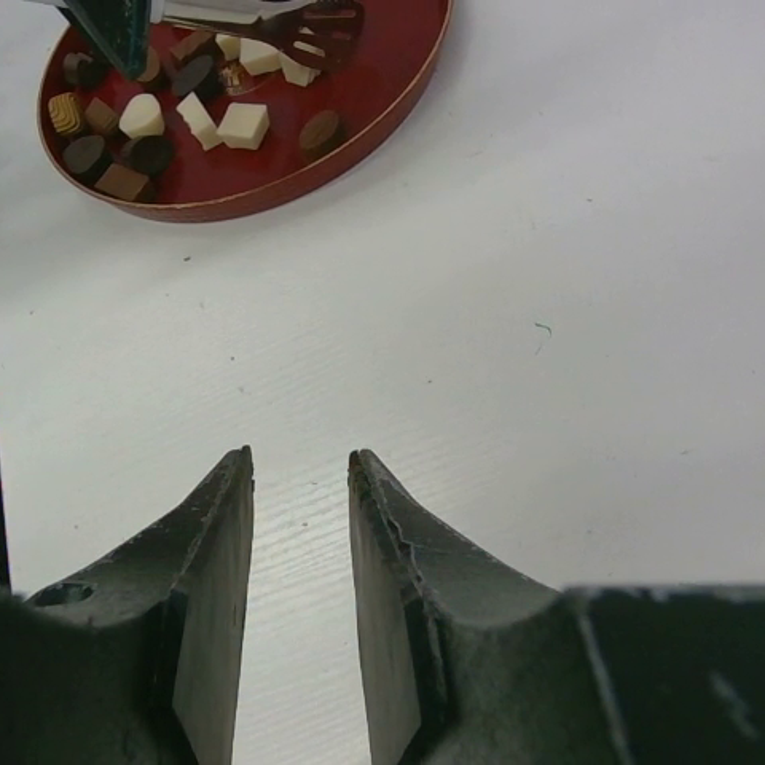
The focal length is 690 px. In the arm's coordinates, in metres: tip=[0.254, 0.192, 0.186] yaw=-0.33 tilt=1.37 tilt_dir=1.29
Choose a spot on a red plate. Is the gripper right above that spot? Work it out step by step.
Red plate: pixel (222, 184)
Spot straight below the gripper: (407, 601)
Gap right in the image ≈ -0.099 m
Gap up in the image ≈ 0.261 m
Image right, in the arm's axes = (cos(yaw), sin(yaw)) = (cos(-0.33), sin(-0.33)) = (0.946, -0.324)
Image up, in the arm's axes = (-sin(yaw), cos(yaw)) = (0.324, 0.946)
Move = gap right × image right + gap up × image up = -0.099 × (0.946, -0.324) + 0.261 × (0.324, 0.946) = (-0.009, 0.279) m
Target = tip + move = (0.254, 0.192) + (-0.009, 0.279) = (0.245, 0.471) m
Distance to move = √((-0.009)² + 0.279²) = 0.279 m
Lined up (within 0.02 m)? 0.279 ≥ 0.02, so no
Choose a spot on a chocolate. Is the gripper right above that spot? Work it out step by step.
Chocolate: pixel (123, 184)
Spot straight below the gripper: (407, 601)
Gap right in the image ≈ -0.163 m
Gap up in the image ≈ 0.265 m
Image right, in the arm's axes = (cos(yaw), sin(yaw)) = (cos(-0.33), sin(-0.33)) = (0.946, -0.324)
Image up, in the arm's axes = (-sin(yaw), cos(yaw)) = (0.324, 0.946)
Move = gap right × image right + gap up × image up = -0.163 × (0.946, -0.324) + 0.265 × (0.324, 0.946) = (-0.068, 0.304) m
Target = tip + move = (0.254, 0.192) + (-0.068, 0.304) = (0.186, 0.496) m
Distance to move = √((-0.068)² + 0.304²) = 0.312 m
Lined up (within 0.02 m)? 0.312 ≥ 0.02, so no
